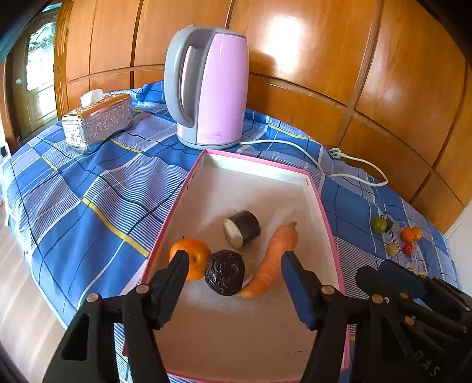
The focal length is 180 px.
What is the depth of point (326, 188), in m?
0.32
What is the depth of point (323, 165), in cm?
40.5
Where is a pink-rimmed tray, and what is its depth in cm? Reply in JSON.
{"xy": [318, 205], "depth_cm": 24.0}
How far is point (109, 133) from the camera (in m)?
0.33
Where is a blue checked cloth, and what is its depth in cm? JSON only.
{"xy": [88, 188], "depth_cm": 21.5}
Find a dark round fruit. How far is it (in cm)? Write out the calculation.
Position in the image: (225, 276)
Endpoints: (205, 269), (244, 276)
Size in the image = √((244 - 205)² + (276 - 269)²) = 40 px
True size ≈ 3.3 cm
Depth = focal length · true size / size in the image = 180 · 3.3 / 40 = 14.8 cm
